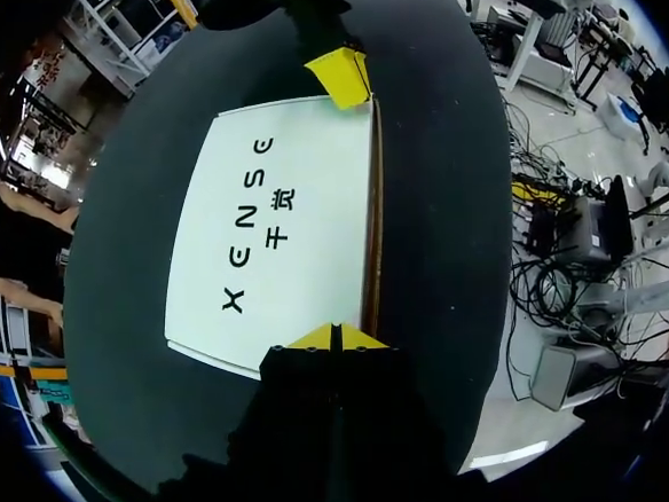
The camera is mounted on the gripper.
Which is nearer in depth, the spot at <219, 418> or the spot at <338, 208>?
The spot at <338, 208>.
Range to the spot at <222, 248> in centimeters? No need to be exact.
14cm.
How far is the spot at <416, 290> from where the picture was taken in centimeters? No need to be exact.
16cm.
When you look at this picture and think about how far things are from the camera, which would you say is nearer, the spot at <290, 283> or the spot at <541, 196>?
The spot at <290, 283>.
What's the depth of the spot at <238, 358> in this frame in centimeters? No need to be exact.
13cm.
